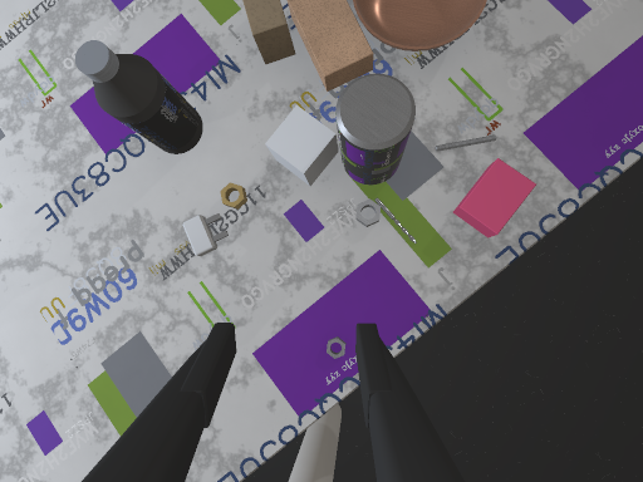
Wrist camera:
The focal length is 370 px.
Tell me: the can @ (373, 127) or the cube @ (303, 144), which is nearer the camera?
The can.
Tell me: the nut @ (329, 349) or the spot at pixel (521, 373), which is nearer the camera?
The nut @ (329, 349).
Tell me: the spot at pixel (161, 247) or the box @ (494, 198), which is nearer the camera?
The box @ (494, 198).
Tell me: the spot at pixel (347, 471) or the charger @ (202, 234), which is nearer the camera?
The charger @ (202, 234).
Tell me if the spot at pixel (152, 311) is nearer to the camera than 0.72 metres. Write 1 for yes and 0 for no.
1
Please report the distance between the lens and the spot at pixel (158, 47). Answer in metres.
0.469 metres.
